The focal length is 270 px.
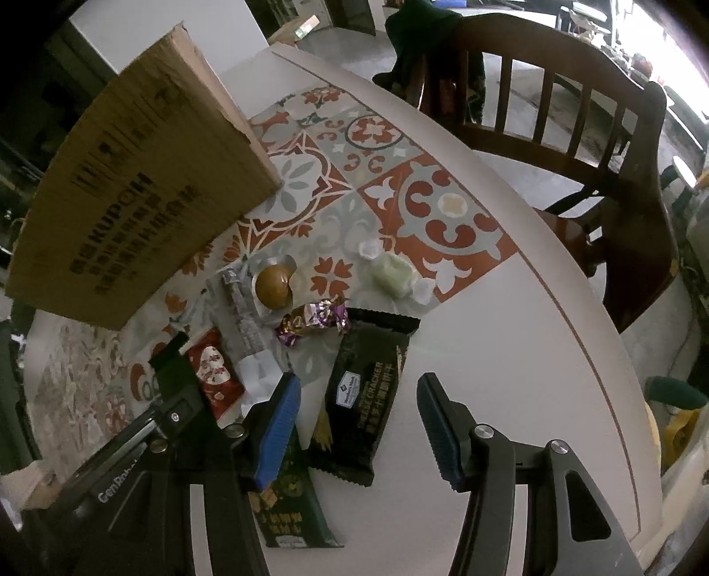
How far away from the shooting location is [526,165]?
94.6 centimetres

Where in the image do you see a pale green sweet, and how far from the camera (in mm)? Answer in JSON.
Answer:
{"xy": [392, 273], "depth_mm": 147}

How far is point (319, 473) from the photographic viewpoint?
136 millimetres

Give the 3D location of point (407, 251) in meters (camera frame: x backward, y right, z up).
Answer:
(-0.159, 0.029, 0.032)

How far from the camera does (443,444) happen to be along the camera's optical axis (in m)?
0.079

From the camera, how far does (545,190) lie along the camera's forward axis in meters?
0.898

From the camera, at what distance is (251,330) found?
156 millimetres

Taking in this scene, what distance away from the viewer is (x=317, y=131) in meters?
0.207

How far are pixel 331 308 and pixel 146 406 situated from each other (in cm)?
19.8

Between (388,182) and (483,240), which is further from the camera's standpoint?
(388,182)

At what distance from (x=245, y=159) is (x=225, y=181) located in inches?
0.84

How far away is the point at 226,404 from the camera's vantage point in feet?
0.477

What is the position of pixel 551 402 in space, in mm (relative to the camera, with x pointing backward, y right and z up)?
(-119, 108, -55)

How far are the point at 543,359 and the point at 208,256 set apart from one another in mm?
246

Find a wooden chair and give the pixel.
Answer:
(576,133)

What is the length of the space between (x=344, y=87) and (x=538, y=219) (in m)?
0.232

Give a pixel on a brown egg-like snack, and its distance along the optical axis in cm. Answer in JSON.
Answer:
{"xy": [274, 288], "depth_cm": 15.8}

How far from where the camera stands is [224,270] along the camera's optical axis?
17.3 centimetres

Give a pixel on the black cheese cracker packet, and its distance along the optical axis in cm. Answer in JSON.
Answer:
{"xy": [368, 395], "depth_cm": 13.3}

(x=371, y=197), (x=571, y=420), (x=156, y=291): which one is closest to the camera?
(x=571, y=420)

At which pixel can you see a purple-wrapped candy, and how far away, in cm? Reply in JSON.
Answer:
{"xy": [316, 317], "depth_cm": 13.9}

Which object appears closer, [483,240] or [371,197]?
[483,240]
